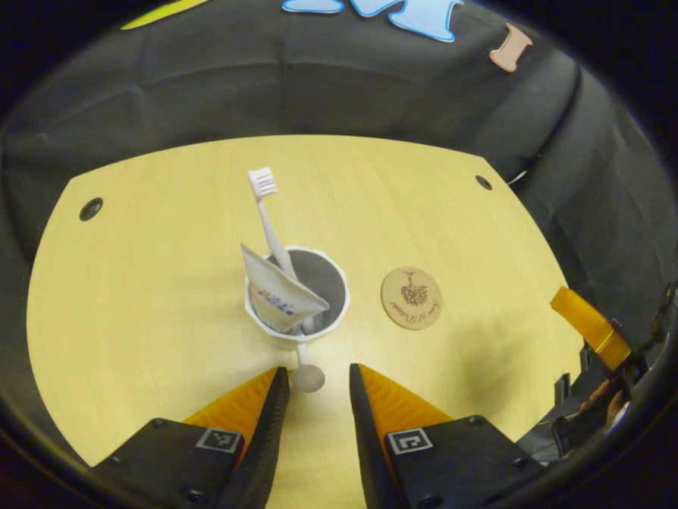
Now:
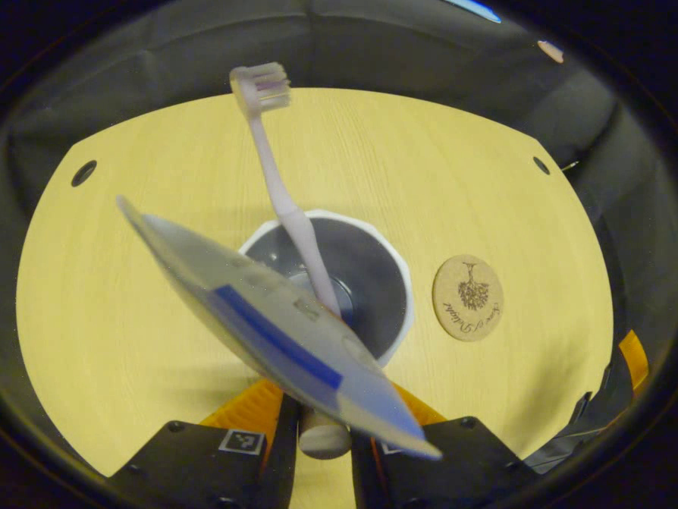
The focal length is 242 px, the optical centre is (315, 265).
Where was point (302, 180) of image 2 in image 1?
[278, 219]
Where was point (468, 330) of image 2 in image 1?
[413, 321]
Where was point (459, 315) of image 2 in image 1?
[403, 310]
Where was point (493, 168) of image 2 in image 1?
[433, 193]
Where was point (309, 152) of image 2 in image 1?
[282, 196]
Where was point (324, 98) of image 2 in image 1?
[291, 146]
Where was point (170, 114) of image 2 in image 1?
[165, 158]
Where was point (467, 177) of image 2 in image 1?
[407, 205]
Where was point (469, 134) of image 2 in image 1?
[414, 166]
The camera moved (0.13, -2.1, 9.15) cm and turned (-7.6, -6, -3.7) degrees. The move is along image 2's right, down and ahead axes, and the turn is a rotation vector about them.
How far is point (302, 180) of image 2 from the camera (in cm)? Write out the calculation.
In image 1: (278, 219)
Lens distortion: too large to triangulate
Depth by eye ≈ 25.0 cm
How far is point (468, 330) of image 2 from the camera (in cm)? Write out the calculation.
In image 1: (413, 321)
Lens distortion: too large to triangulate
Depth by eye ≈ 21.6 cm
